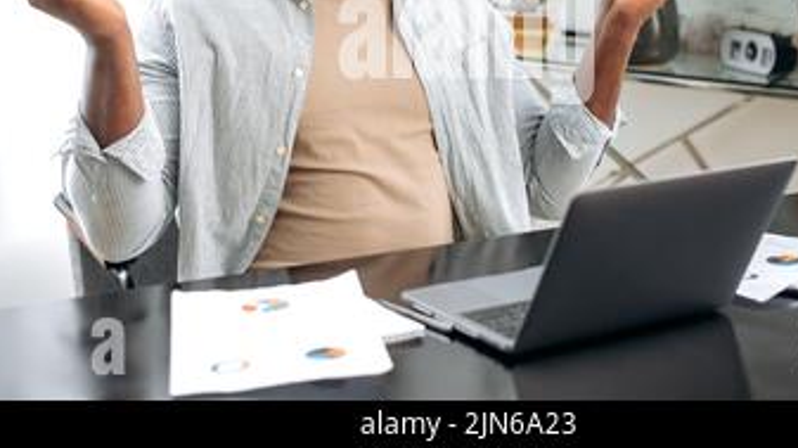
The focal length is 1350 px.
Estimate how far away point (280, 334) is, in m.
1.145
